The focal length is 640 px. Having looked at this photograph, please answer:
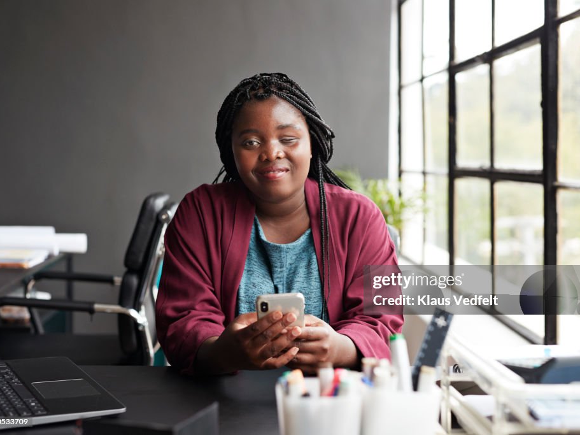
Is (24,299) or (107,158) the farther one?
(107,158)

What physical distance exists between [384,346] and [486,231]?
5.14 ft

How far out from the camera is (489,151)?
2564 mm

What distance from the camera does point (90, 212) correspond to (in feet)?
13.7

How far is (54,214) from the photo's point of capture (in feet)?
13.7

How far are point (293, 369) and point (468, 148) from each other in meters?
2.06

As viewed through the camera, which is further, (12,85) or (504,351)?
(12,85)

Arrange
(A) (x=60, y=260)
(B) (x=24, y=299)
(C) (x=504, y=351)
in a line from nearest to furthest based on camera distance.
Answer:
1. (C) (x=504, y=351)
2. (B) (x=24, y=299)
3. (A) (x=60, y=260)

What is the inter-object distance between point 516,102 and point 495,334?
6.42 feet

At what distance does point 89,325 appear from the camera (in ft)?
14.1

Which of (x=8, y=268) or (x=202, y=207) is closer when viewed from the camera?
(x=202, y=207)

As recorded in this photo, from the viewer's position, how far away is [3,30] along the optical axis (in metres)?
4.07

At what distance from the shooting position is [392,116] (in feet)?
13.6

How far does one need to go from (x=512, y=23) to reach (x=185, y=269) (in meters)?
1.62

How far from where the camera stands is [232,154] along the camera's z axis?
5.35 feet

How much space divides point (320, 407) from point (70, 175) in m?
3.78

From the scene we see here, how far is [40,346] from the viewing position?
245 cm

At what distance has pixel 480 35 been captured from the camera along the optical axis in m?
2.67

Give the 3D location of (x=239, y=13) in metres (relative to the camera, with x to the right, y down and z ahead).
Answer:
(-0.32, -1.29, 4.05)

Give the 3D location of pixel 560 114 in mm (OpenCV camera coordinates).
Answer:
(846, -322, 1975)

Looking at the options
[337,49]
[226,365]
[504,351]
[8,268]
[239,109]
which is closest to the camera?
[504,351]

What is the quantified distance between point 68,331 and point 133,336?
5.60 ft

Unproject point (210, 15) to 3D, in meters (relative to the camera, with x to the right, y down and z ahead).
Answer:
(-0.51, -1.28, 4.06)
